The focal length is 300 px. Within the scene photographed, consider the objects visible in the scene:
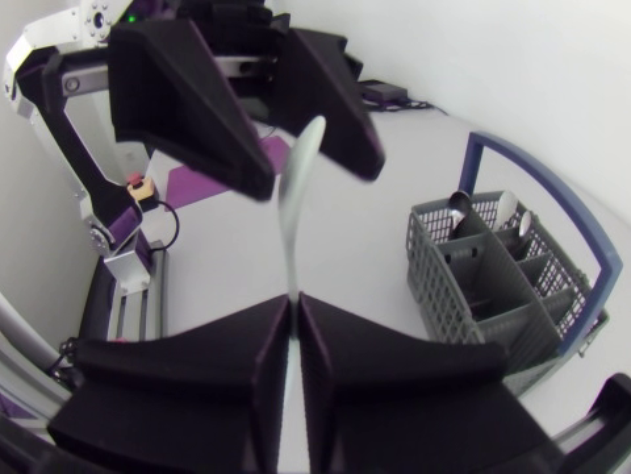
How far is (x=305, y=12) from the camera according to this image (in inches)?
61.21

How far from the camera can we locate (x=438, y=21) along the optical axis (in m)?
0.72

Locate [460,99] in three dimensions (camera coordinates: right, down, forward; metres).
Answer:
(0.472, -0.431, 0.804)

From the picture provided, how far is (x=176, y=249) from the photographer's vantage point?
517 mm

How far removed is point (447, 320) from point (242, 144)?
0.26 m

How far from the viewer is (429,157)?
66.2cm

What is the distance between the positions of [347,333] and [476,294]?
310 millimetres

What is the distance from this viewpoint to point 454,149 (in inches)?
26.85

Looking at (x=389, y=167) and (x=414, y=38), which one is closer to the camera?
(x=389, y=167)

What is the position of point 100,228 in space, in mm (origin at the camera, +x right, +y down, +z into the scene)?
(-282, -8, 320)

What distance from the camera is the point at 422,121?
846 millimetres

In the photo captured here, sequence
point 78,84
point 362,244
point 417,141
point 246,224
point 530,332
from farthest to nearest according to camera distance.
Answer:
point 417,141
point 246,224
point 362,244
point 530,332
point 78,84

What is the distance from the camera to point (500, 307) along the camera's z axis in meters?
0.26

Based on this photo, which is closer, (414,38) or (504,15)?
(504,15)

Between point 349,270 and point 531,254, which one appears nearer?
point 531,254

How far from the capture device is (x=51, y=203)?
3.983ft

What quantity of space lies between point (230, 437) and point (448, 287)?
258 millimetres

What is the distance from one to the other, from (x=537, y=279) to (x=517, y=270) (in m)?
0.07

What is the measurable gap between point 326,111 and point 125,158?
3.08 m

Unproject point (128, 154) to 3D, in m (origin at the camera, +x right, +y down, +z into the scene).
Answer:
(-1.831, -0.793, 2.438)

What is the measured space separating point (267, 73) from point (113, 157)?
3041mm

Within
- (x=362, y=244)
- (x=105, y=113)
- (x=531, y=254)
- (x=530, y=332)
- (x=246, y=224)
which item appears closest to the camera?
(x=530, y=332)

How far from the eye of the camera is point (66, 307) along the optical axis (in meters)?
1.19
